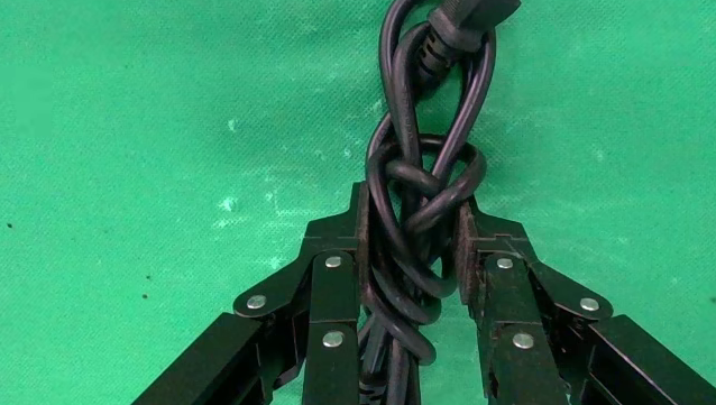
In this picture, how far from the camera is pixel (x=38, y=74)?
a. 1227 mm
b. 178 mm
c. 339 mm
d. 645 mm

b

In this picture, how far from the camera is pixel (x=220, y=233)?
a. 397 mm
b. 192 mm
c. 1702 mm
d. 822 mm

b

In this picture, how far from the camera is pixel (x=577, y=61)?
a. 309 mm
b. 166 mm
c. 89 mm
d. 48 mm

b

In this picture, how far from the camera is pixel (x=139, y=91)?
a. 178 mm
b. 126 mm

a

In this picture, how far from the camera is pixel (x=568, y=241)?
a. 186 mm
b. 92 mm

a

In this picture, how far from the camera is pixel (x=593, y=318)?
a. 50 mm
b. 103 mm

b

